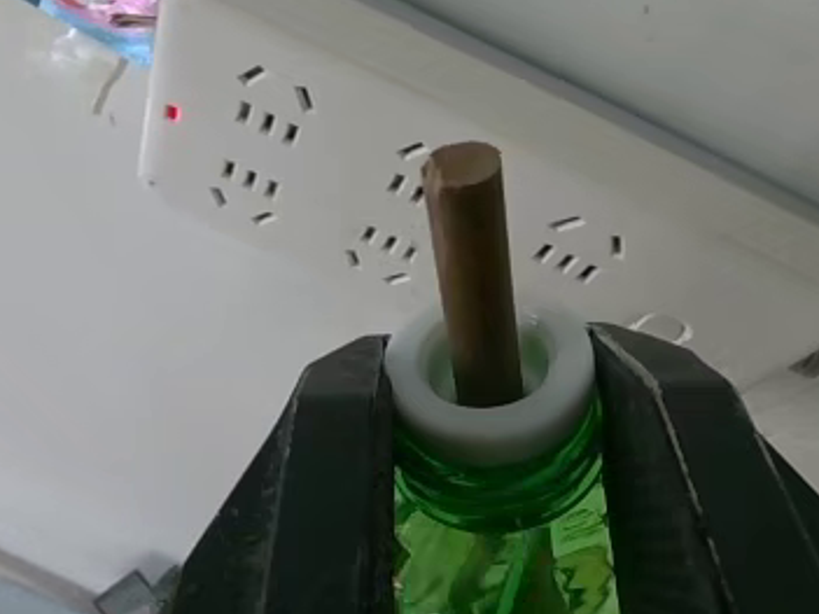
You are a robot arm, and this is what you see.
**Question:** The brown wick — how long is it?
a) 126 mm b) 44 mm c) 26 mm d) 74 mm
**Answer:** c) 26 mm

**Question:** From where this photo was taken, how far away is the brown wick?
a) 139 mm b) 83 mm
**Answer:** b) 83 mm

